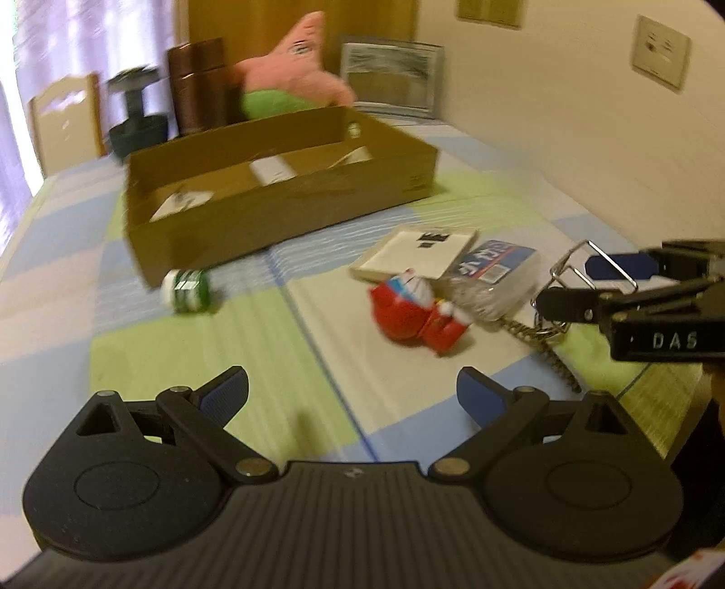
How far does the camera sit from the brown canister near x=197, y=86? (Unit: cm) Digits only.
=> 43.4
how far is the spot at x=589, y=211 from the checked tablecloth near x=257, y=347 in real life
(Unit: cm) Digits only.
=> 49.9
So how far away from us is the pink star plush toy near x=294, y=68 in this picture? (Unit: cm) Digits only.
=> 47.7
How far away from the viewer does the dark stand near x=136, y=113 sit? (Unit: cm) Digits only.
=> 42.7
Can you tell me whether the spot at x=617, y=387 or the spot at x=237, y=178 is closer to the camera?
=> spot at x=617, y=387
